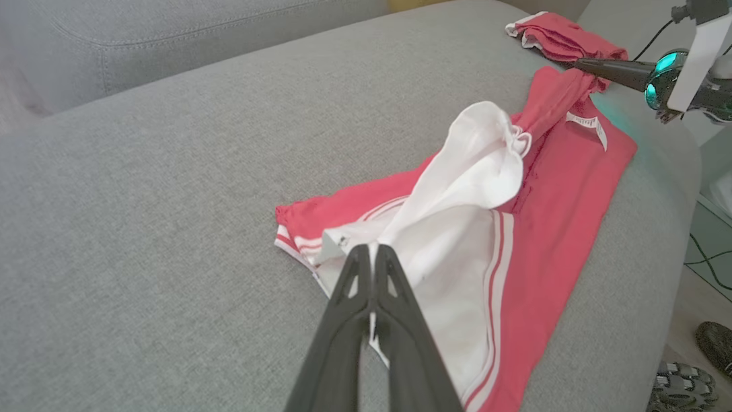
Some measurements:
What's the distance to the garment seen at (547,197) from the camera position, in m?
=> The camera is 0.288 m from the garment seen at (547,197).
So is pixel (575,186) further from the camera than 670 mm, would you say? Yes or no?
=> No.
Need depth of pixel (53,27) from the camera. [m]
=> It's roughly 0.369 m from the lens.
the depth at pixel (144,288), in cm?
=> About 17.8 cm.
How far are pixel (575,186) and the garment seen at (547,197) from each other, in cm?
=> Around 4.0 cm.
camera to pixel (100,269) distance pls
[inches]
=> 7.1 in or so.
